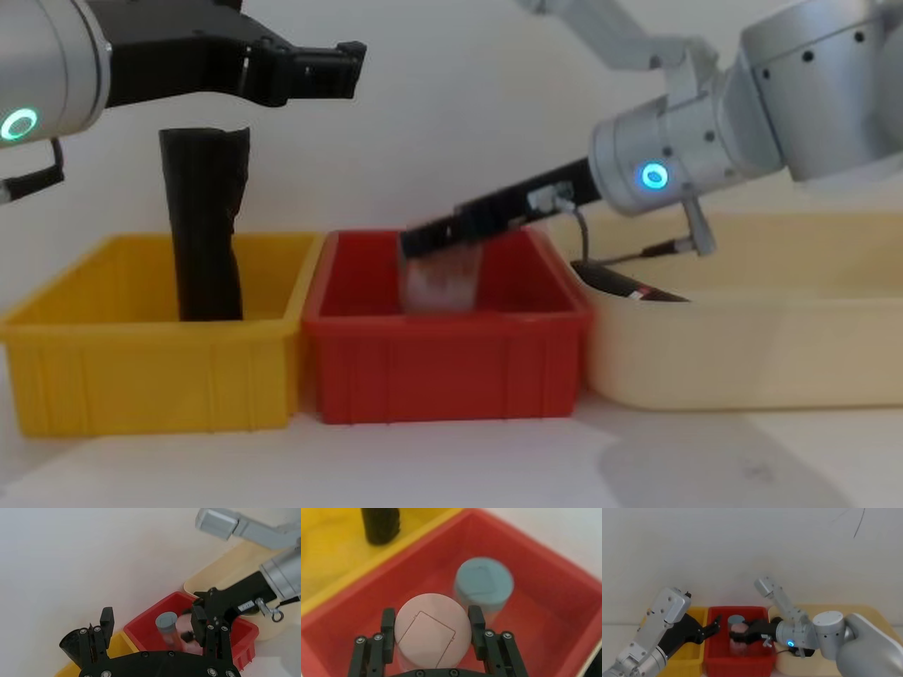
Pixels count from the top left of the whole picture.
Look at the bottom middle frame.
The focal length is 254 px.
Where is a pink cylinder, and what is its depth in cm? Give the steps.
Pixel: (426, 632)
Endpoints: (394, 630), (471, 630)
Size in pixels = 471 − 394 = 77 px
Actual size ≈ 4.7 cm
Distance = focal length × actual size ÷ size in pixels = 254 × 4.7 ÷ 77 = 15.5 cm
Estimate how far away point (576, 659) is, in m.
0.254
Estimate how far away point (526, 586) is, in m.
0.366
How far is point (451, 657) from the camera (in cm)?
14.9
